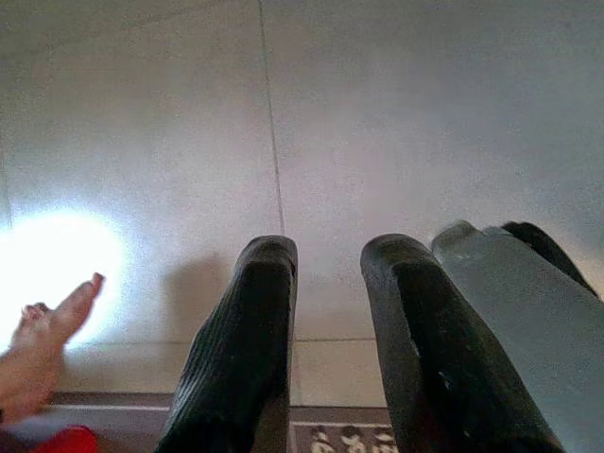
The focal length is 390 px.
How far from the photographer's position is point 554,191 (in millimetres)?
504

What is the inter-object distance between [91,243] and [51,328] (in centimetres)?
16.0

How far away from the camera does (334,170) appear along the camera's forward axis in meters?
0.575

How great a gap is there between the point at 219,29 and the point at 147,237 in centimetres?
36.7

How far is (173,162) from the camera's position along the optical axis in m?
0.644

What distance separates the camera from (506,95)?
511mm

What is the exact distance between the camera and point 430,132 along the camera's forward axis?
1.762 feet

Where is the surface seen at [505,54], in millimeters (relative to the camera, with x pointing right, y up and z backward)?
(275, 232, -508)

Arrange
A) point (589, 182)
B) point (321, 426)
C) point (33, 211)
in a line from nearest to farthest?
point (589, 182) < point (321, 426) < point (33, 211)

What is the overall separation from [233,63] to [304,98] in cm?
13.2

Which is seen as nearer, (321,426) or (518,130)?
(518,130)

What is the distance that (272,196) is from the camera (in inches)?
23.74

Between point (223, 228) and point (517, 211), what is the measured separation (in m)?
0.439

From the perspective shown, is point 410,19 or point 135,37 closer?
point 410,19

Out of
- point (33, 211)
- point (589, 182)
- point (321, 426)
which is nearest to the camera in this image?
point (589, 182)

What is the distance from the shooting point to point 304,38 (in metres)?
0.574

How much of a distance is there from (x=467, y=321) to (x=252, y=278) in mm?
38

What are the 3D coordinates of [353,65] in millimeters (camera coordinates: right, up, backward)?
(76, 236, -558)

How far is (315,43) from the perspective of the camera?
22.44 inches

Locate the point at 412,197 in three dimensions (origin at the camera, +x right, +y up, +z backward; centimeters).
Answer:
(15.9, 4.2, -54.8)

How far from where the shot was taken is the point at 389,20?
54.2 centimetres

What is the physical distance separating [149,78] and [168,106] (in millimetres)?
61
